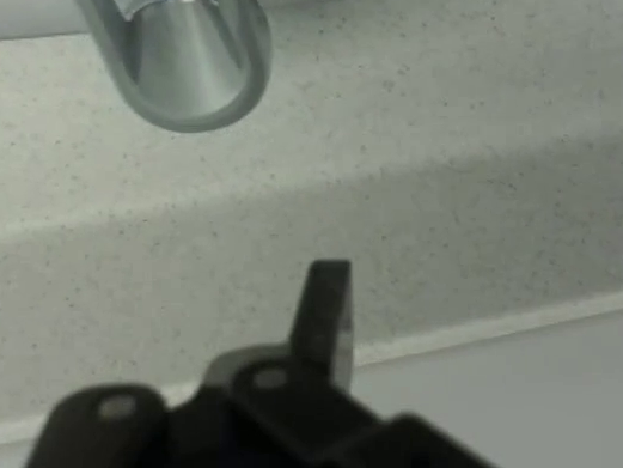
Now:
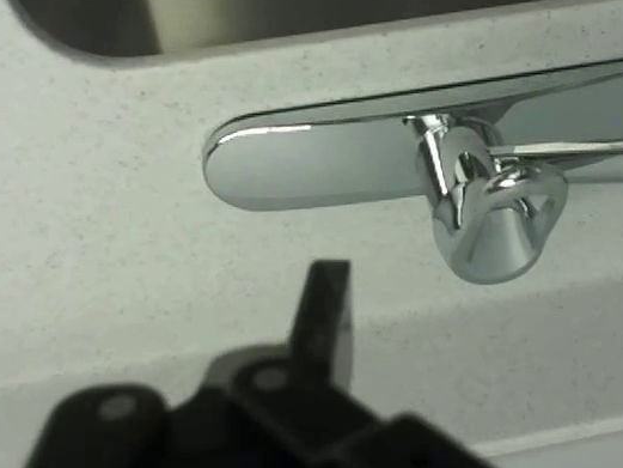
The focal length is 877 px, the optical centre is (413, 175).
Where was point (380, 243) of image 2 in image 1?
[106, 106]
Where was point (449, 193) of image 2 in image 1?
out of view
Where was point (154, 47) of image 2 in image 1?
out of view
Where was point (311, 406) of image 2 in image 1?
on the gripper
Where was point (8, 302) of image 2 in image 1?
out of view
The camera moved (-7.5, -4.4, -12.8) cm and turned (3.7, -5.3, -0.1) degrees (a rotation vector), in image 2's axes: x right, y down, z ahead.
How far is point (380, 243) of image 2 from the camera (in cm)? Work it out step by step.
Same point in image 1: (106, 106)
Lens distortion: small
Corrected for the turn = (106, 106) rotated by (-3.7, 5.3, 0.1) degrees = (195, 163)
Parallax in x = 195 − 380 = -185 px
Pixels from centre = 195 − 413 = -218 px
Depth = (focal length × move right − pixels from centre × move ahead) / parallax = (877 × (-7.5) − (-218) × (-12.8)) / (-185) = (-6577.5 − 2790.4) / (-185) = -9367.9 / (-185) = 50.6 cm
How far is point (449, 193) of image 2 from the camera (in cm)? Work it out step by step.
Same point in image 1: out of view, so can't triangulate
Depth ≈ 40.6 cm
